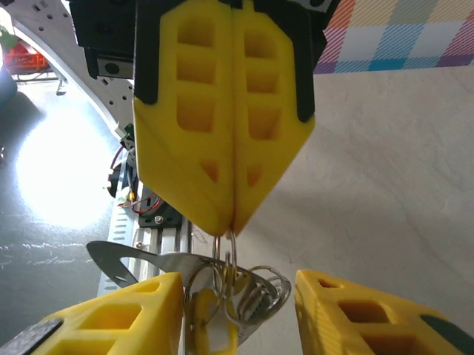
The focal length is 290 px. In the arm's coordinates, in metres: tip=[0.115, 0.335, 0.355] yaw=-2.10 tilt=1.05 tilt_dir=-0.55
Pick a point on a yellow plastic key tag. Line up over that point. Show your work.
Yellow plastic key tag: pixel (216, 334)
Where the gripper would land: (238, 288)
Error right in the picture ≈ -0.008 m
Error up in the picture ≈ -0.013 m
Picture right, in the arm's axes = (cos(yaw), sin(yaw)) = (cos(-2.10), sin(-2.10)) = (-0.505, -0.863)
Picture up, in the arm's axes = (-sin(yaw), cos(yaw)) = (0.863, -0.505)
Move = error right × picture right + error up × picture up = -0.008 × (-0.505, -0.863) + (-0.013) × (0.863, -0.505) = (-0.007, 0.013) m
New position = tip + move = (0.115, 0.335) + (-0.007, 0.013) = (0.108, 0.348) m
Distance to move = √((-0.007)² + 0.013²) = 0.015 m
Lined up before moving (within 0.02 m)? 0.015 < 0.02, so yes
